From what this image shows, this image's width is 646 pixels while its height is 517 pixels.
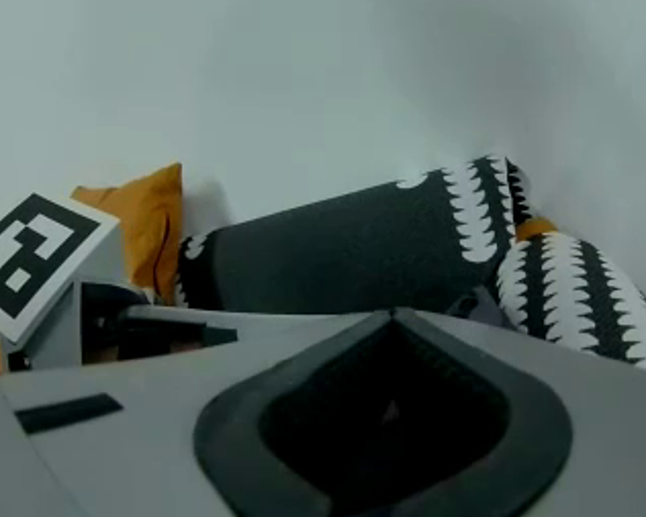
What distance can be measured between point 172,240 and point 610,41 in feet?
2.370

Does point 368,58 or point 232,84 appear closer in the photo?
point 368,58

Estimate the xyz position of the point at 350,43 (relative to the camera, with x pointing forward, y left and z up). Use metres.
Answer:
(0.347, -0.027, 0.284)

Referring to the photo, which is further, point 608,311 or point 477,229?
point 477,229

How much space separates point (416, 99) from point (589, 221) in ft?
1.179

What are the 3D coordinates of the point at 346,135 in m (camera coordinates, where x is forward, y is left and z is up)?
(0.427, -0.030, 0.177)

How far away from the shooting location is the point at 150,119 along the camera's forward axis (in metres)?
0.507

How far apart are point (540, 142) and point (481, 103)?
4.30 inches

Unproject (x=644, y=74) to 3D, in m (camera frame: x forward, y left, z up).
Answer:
(0.232, -0.449, 0.227)

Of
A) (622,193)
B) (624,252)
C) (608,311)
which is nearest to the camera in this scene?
(608,311)

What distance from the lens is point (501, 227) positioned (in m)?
0.366

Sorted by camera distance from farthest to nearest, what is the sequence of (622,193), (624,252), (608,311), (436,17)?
(624,252)
(622,193)
(436,17)
(608,311)

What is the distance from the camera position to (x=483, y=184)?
1.185 ft

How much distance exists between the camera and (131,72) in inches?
18.26

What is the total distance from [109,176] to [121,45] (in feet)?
0.897

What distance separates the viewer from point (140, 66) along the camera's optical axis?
1.486 feet

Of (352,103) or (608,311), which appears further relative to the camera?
(352,103)

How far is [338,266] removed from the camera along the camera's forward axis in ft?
1.558

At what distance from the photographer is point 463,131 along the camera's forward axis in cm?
37.5

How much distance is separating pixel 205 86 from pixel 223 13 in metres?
0.120

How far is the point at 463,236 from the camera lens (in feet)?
1.260

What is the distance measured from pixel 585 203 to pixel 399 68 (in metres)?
0.368

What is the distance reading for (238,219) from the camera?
57.2 centimetres
